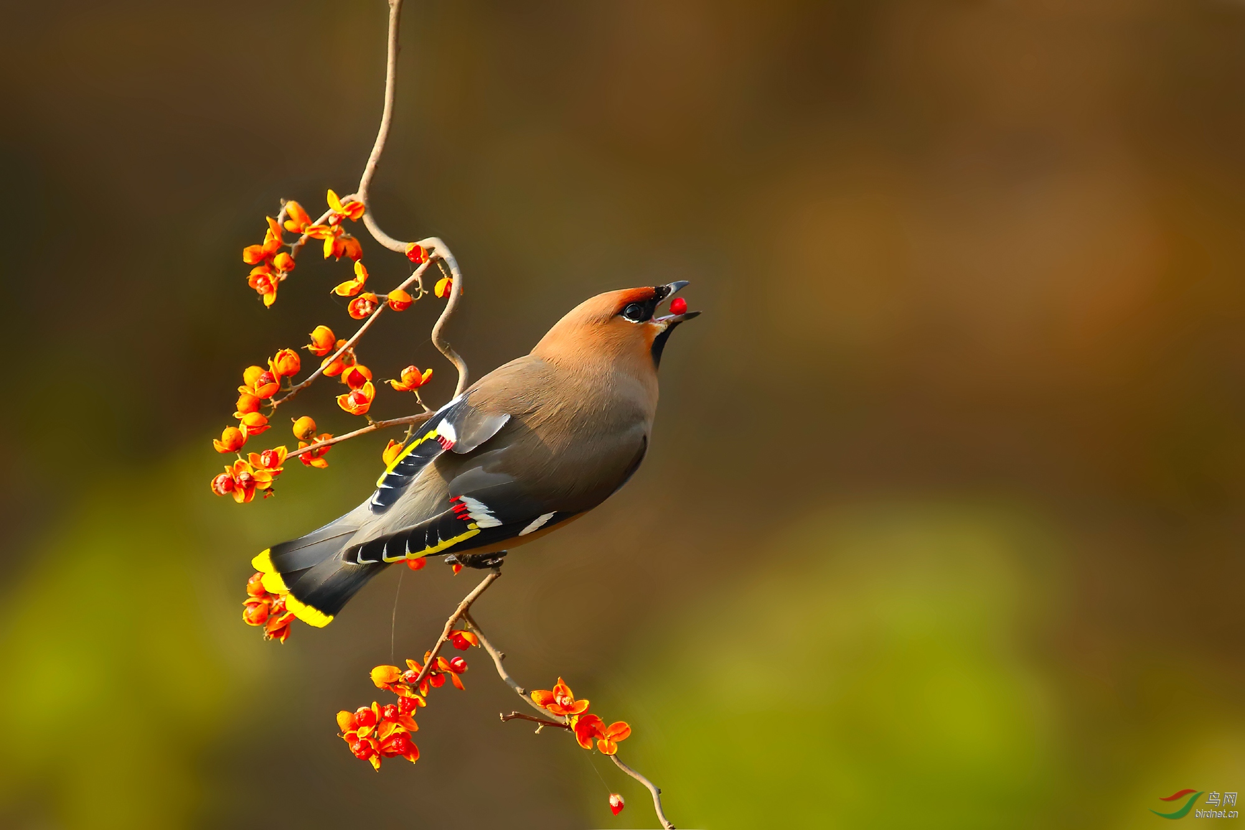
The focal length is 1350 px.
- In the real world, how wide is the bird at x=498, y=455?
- Close to 0.057 m.
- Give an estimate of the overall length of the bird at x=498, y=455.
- Looks like 0.175 m.
